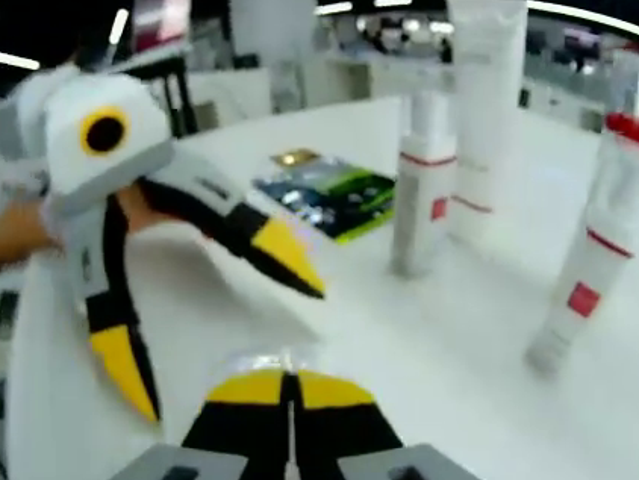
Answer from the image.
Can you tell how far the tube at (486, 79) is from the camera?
17.7 centimetres
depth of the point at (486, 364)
15.7 centimetres
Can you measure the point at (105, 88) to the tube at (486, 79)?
23.1 centimetres
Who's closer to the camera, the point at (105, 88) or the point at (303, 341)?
The point at (105, 88)
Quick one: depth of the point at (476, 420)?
13.0 centimetres
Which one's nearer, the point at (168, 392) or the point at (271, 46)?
The point at (168, 392)
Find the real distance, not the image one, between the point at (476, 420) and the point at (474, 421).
0.1 centimetres
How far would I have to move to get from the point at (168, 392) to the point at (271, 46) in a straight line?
460.9 centimetres
